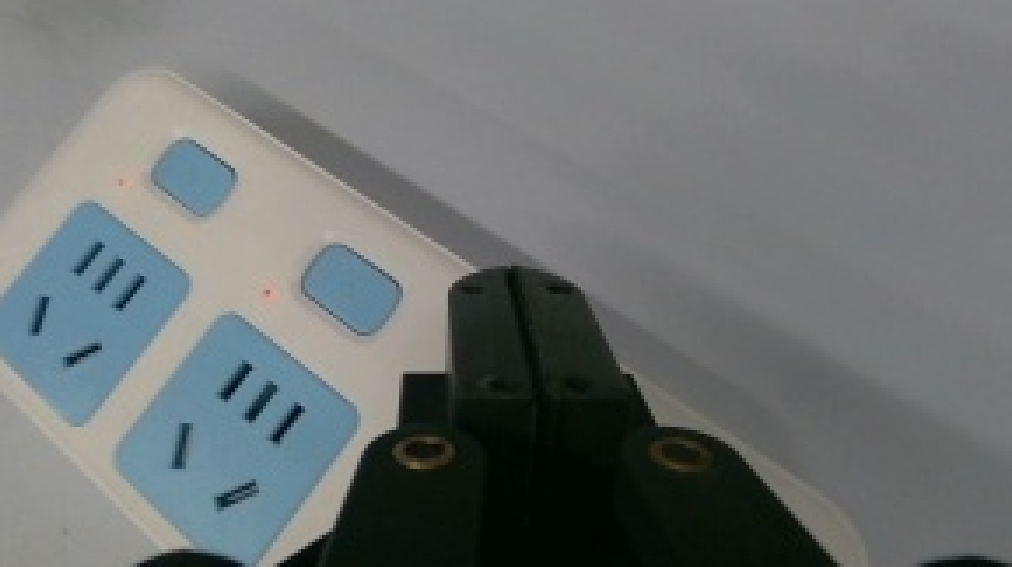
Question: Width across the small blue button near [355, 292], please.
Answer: 0.4 in.

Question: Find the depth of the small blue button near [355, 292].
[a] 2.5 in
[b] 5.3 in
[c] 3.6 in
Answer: b

